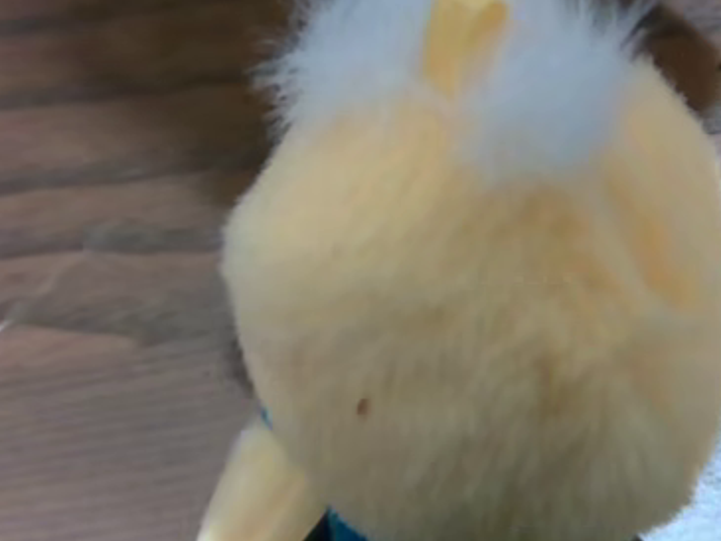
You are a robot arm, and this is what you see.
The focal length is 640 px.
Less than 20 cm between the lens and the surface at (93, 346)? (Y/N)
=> Y.
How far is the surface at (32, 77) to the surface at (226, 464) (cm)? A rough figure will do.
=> 8 cm.
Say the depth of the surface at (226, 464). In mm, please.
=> 140 mm.
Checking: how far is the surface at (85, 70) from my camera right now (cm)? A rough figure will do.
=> 10 cm.
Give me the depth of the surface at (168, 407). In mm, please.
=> 132 mm.
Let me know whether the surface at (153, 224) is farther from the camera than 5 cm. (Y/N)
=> Y.
